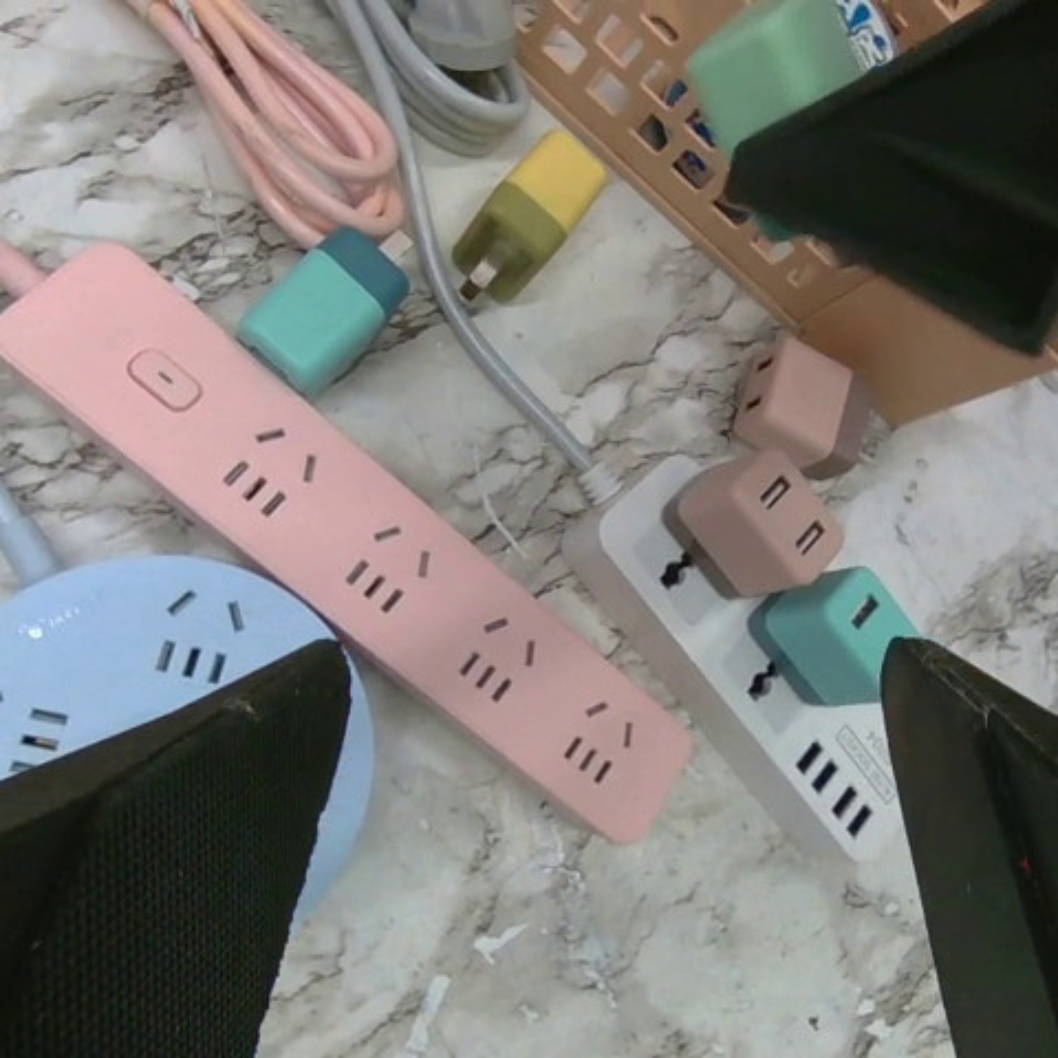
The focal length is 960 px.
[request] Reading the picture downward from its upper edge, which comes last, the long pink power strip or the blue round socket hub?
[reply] the blue round socket hub
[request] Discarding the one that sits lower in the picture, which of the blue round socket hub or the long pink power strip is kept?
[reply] the long pink power strip
